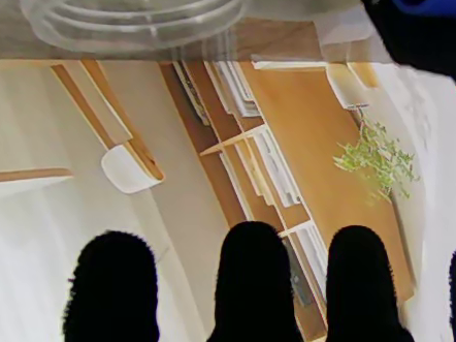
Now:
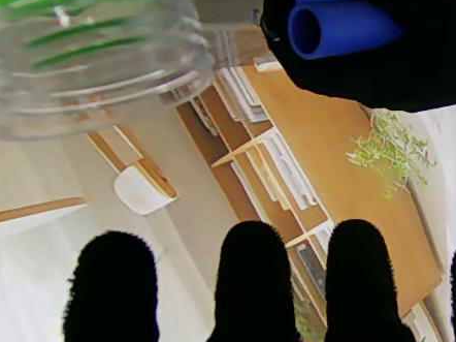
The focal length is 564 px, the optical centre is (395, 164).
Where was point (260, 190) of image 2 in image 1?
[246, 183]
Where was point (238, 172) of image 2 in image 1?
[226, 162]
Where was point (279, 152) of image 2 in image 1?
[267, 148]
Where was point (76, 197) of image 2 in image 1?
[62, 169]
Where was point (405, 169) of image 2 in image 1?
[389, 180]
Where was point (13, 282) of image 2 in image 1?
out of view
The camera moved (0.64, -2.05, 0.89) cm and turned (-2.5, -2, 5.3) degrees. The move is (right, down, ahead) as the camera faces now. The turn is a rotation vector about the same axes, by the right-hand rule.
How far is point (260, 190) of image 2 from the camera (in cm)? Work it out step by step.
In image 1: (246, 183)
Lens distortion: small
With the camera's turn undone = (246, 183) rotated by (2.5, 2, -5.3) degrees = (268, 171)
Disparity in y = 171 - 190 = -19 px
Pixels from centre = 171 - 164 = 7 px
Depth = (focal length × move down - pixels from centre × move ahead) / disparity = (564 × (-2.05) - 7 × 0.89) / (-19) = (-1156.2 - 6.23) / (-19) = -1162.43 / (-19) = 61.2 cm
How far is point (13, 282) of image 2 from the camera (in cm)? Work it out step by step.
In image 1: out of view, so can't triangulate
Depth by eye ≈ 42.8 cm
